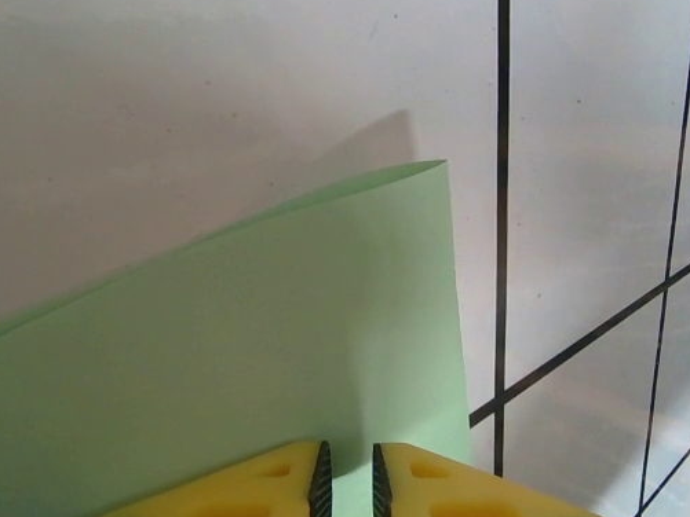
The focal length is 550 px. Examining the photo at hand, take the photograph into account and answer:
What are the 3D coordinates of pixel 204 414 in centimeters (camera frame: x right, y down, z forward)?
(-1.9, 2.1, 7.4)

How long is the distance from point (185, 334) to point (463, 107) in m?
0.07

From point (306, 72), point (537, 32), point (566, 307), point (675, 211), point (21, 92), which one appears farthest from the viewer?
point (675, 211)

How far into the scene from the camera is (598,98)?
13.4cm

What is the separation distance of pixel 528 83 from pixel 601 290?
2.82 inches

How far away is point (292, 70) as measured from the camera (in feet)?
0.25

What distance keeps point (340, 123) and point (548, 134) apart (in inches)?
2.40

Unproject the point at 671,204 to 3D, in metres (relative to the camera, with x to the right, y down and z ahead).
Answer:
(0.108, -0.018, 0.179)

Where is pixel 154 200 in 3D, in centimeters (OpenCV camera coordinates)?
(-2.3, -0.7, 6.7)

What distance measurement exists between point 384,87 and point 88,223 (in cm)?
5.0

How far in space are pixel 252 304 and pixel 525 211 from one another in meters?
0.07

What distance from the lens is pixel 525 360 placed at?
0.442ft

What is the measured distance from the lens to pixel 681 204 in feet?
0.61

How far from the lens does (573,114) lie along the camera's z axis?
12.8 centimetres

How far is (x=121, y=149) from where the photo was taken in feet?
0.21

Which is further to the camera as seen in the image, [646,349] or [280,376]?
[646,349]

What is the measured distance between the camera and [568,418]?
15.7 cm

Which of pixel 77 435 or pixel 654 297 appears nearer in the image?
pixel 77 435

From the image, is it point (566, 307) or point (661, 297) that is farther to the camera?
point (661, 297)

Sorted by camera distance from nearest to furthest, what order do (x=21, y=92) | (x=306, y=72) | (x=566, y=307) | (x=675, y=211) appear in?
(x=21, y=92) → (x=306, y=72) → (x=566, y=307) → (x=675, y=211)

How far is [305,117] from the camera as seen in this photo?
79 millimetres

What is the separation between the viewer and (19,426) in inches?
2.35
